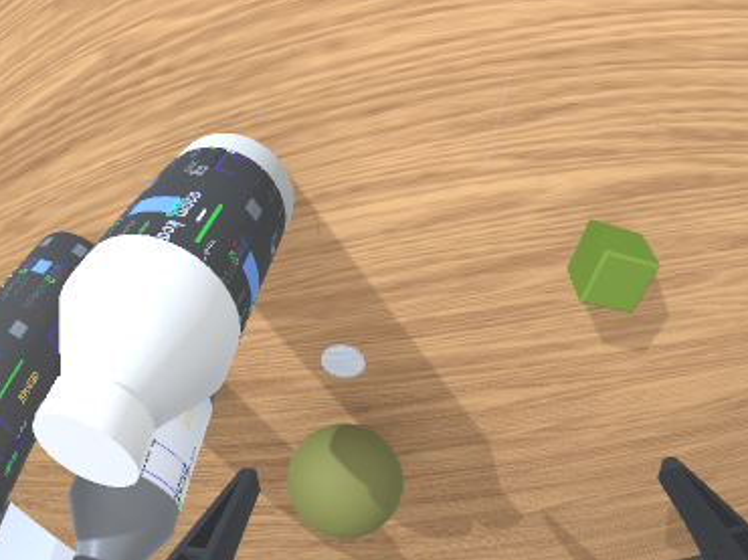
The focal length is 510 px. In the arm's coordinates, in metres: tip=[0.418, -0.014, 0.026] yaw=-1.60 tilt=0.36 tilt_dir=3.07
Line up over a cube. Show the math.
Cube: at (611, 267)
Spot straight below the gripper: (449, 222)
Gap right in the image ≈ 0.063 m
Gap up in the image ≈ -0.003 m
Image right, in the arm's axes = (cos(yaw), sin(yaw)) = (cos(-1.60), sin(-1.60)) = (-0.029, -1.000)
Image up, in the arm's axes = (-sin(yaw), cos(yaw)) = (1.000, -0.029)
Move = gap right * image right + gap up * image up = 0.063 * (-0.029, -1.000) + (-0.003) * (1.000, -0.029) = (-0.005, -0.063) m
Target = tip + move = (0.418, -0.014) + (-0.005, -0.063) = (0.413, -0.077) m
Length of the move = sqrt((-0.005)^2 + (-0.063)^2) = 0.063 m
Lined up before the move (within 0.02 m)? 0.063 >= 0.02, so no
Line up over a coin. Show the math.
Coin: at (342, 360)
Spot straight below the gripper: (449, 222)
Gap right in the image ≈ -0.052 m
Gap up in the image ≈ -0.080 m
Image right, in the arm's axes = (cos(yaw), sin(yaw)) = (cos(-1.60), sin(-1.60)) = (-0.029, -1.000)
Image up, in the arm's axes = (-sin(yaw), cos(yaw)) = (1.000, -0.029)
Move = gap right * image right + gap up * image up = -0.052 * (-0.029, -1.000) + (-0.080) * (1.000, -0.029) = (-0.078, 0.054) m
Target = tip + move = (0.418, -0.014) + (-0.078, 0.054) = (0.340, 0.040) m
Length of the move = sqrt((-0.078)^2 + 0.054^2) = 0.095 m
Lined up before the move (within 0.02 m)? 0.095 >= 0.02, so no
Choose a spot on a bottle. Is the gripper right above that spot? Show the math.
Bottle: at (162, 306)
Spot straight below the gripper: (449, 222)
Gap right in the image ≈ -0.074 m
Gap up in the image ≈ 0.033 m, after correcting for the viewing angle (in raw pixels, the point is below the landing spot)
Image right, in the arm's axes = (cos(yaw), sin(yaw)) = (cos(-1.60), sin(-1.60)) = (-0.029, -1.000)
Image up, in the arm's axes = (-sin(yaw), cos(yaw)) = (1.000, -0.029)
Move = gap right * image right + gap up * image up = -0.074 * (-0.029, -1.000) + 0.033 * (1.000, -0.029) = (0.035, 0.073) m
Target = tip + move = (0.418, -0.014) + (0.035, 0.073) = (0.453, 0.059) m
Length of the move = sqrt(0.035^2 + 0.073^2) = 0.081 m
Lined up (within 0.02 m)? 0.081 >= 0.02, so no
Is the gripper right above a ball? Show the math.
Ball: at (344, 482)
Spot straight below the gripper: (449, 222)
Gap right in the image ≈ -0.051 m
Gap up in the image ≈ -0.119 m
Image right, in the arm's axes = (cos(yaw), sin(yaw)) = (cos(-1.60), sin(-1.60)) = (-0.029, -1.000)
Image up, in the arm's axes = (-sin(yaw), cos(yaw)) = (1.000, -0.029)
Move = gap right * image right + gap up * image up = -0.051 * (-0.029, -1.000) + (-0.119) * (1.000, -0.029) = (-0.118, 0.054) m
Target = tip + move = (0.418, -0.014) + (-0.118, 0.054) = (0.300, 0.040) m
Length of the move = sqrt((-0.118)^2 + 0.054^2) = 0.130 m
Lined up (within 0.02 m)? 0.130 >= 0.02, so no
